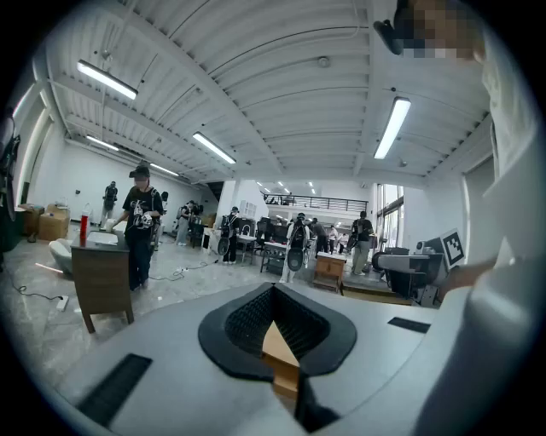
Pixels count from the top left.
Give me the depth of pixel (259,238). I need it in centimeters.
~422.5 centimeters
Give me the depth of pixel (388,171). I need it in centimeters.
~267.1 centimeters
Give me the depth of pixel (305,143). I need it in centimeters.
~248.5 centimeters
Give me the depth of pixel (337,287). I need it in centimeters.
~262.2 centimeters
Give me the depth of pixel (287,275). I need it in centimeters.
~279.0 centimeters
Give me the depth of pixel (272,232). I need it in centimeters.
~417.2 centimeters
